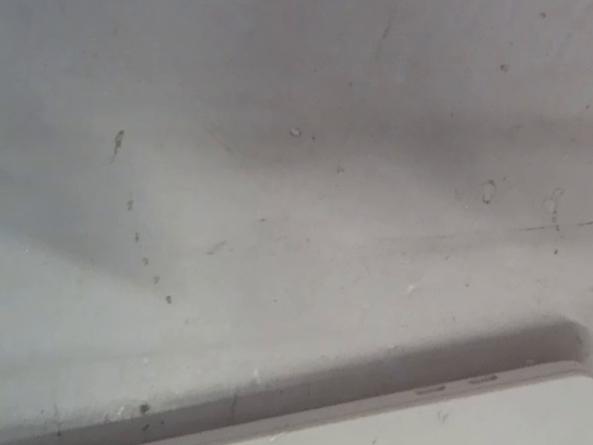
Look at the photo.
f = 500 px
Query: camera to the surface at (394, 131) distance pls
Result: 12.7 cm
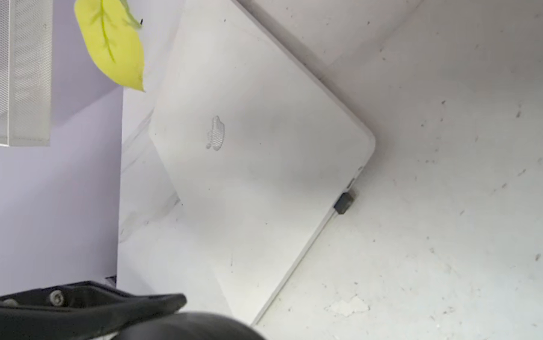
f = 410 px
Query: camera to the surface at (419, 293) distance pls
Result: 26.4 cm
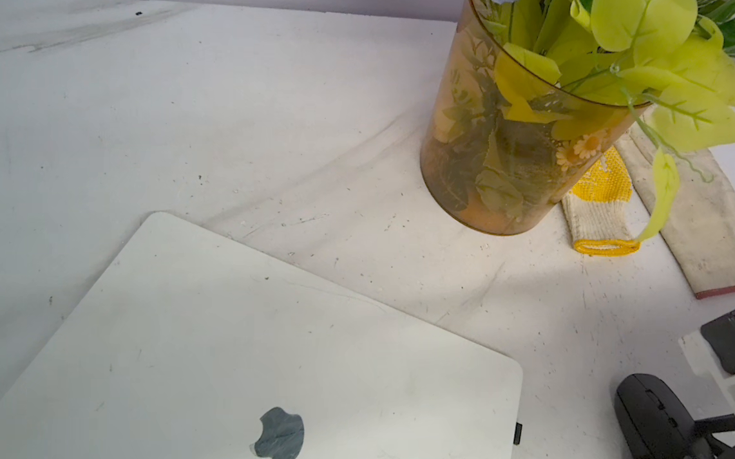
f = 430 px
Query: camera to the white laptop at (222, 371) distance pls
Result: 29.9 cm
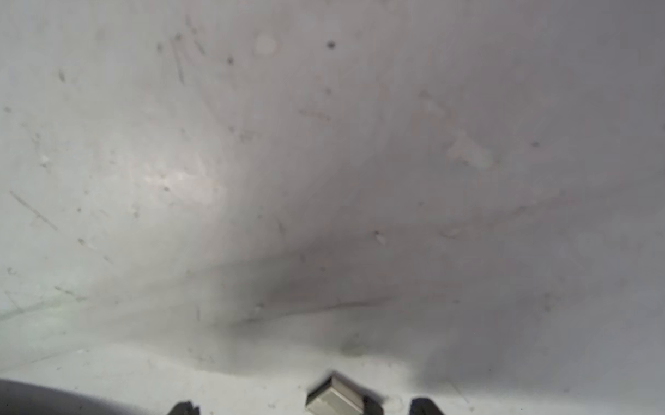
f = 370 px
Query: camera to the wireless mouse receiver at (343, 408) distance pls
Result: 10.5 cm
